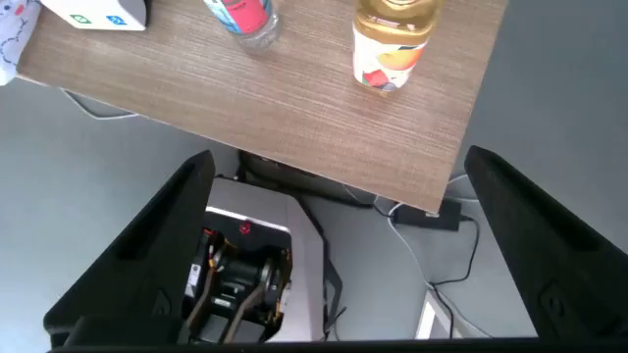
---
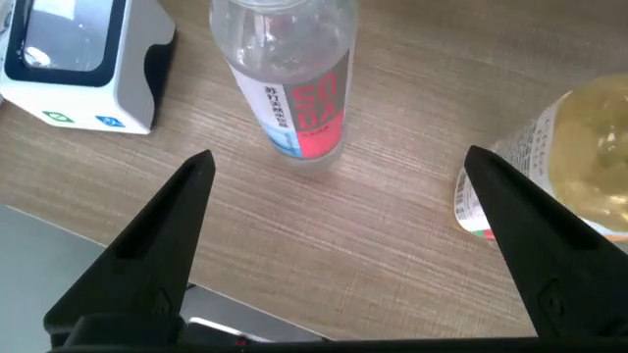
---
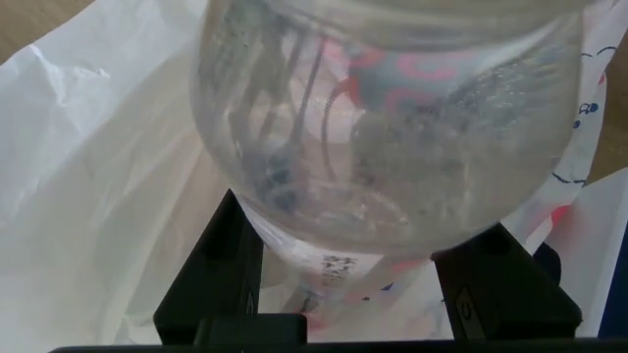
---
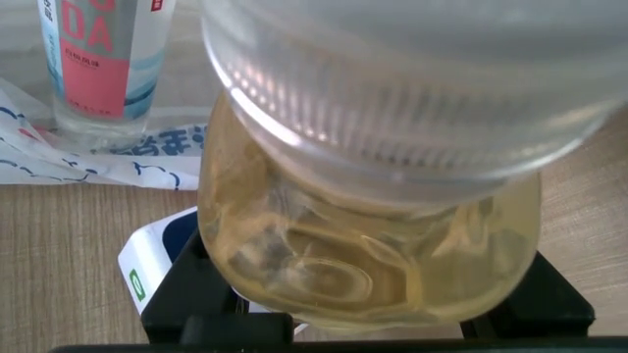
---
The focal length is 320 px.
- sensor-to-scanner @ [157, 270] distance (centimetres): 16.4
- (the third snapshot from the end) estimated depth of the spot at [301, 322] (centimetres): 24.1
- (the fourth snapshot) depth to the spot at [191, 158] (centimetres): 23.0
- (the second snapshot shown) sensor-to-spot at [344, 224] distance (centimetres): 25.4
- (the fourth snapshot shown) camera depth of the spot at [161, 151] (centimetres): 24.0
